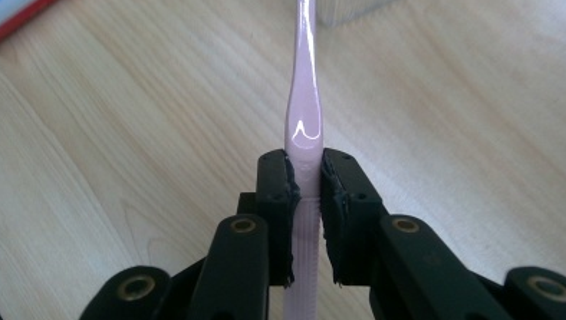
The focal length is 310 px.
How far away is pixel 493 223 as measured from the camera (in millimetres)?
183

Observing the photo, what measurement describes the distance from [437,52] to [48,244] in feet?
0.925

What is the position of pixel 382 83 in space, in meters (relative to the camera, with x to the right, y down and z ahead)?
(0.065, -0.049, 0.203)

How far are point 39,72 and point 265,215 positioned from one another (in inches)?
9.43

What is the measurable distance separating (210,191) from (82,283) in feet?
0.318

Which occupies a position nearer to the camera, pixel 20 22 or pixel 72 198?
pixel 72 198

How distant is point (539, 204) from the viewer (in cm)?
18.4

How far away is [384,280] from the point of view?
0.073m

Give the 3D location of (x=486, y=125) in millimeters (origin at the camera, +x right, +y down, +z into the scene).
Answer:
(126, -21, 194)

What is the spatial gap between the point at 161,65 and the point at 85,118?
0.211 feet

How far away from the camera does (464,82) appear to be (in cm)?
20.0

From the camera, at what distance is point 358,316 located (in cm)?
17.8

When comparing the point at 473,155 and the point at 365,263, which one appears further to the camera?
the point at 473,155

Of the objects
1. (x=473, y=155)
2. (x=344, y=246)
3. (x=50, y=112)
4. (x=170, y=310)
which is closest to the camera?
(x=170, y=310)

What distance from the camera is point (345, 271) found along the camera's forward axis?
8.0 cm

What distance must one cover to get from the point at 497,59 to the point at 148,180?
0.239m

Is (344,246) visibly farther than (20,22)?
No

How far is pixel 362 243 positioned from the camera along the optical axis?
0.078 meters

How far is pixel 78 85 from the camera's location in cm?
21.8

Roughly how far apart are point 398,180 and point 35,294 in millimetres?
236

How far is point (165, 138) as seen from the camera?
0.674ft

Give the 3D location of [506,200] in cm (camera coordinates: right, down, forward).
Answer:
(13.1, 2.4, 18.5)

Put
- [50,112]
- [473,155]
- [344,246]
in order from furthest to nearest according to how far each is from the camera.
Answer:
[50,112]
[473,155]
[344,246]
